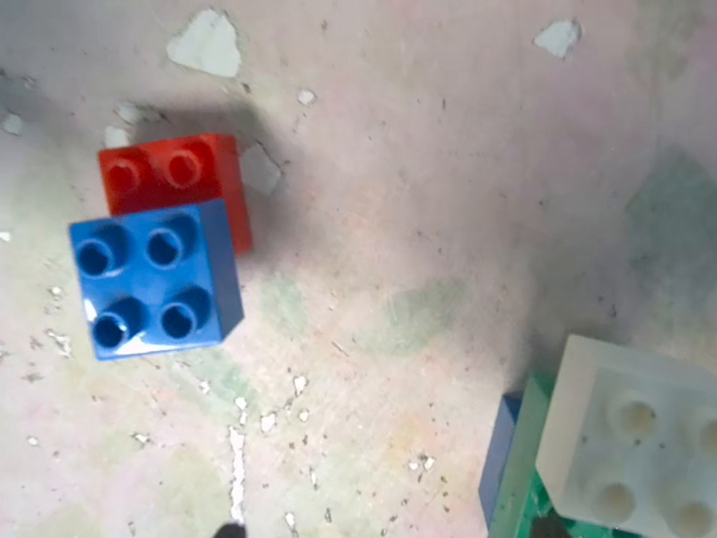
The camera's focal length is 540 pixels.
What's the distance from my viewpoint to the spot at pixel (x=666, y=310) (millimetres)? Maybe 163 mm.
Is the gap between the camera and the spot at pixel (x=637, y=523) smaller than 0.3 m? yes
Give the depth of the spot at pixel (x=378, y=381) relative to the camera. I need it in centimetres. I'd say 17.2 cm.
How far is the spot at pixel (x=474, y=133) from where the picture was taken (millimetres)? I'd say 156 mm.
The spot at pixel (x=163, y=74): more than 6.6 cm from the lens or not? yes
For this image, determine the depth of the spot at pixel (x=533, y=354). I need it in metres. It's 0.168 m away.
